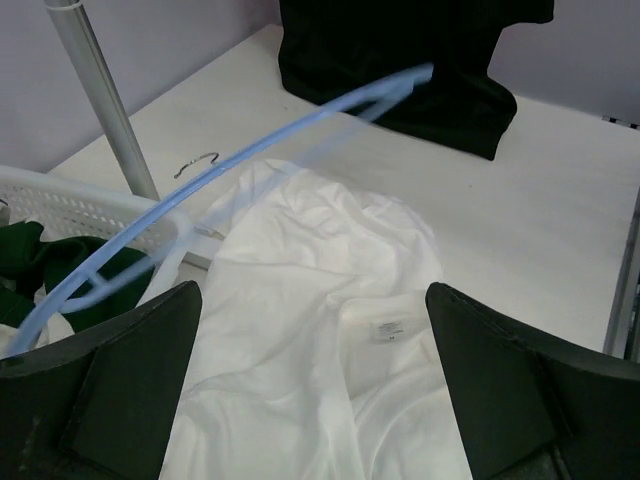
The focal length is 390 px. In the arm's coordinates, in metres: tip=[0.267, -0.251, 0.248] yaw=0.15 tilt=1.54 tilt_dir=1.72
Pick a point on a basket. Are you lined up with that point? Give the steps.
Basket: at (76, 209)
Spot straight below the gripper: (325, 423)
Gap right in the picture ≈ -0.251 m
Gap up in the picture ≈ 0.193 m
Picture right, in the arm's axes = (cos(yaw), sin(yaw)) = (cos(0.15), sin(0.15)) = (0.989, 0.149)
Picture up, in the arm's axes = (-sin(yaw), cos(yaw)) = (-0.149, 0.989)
Move = gap right × picture right + gap up × picture up = -0.251 × (0.989, 0.149) + 0.193 × (-0.149, 0.989) = (-0.277, 0.153) m
Goal = tip + move = (0.267, -0.251) + (-0.277, 0.153) = (-0.010, -0.098) m
Distance to move = √((-0.277)² + 0.153²) = 0.316 m
Lined up (within 0.02 m)? 0.316 ≥ 0.02, so no
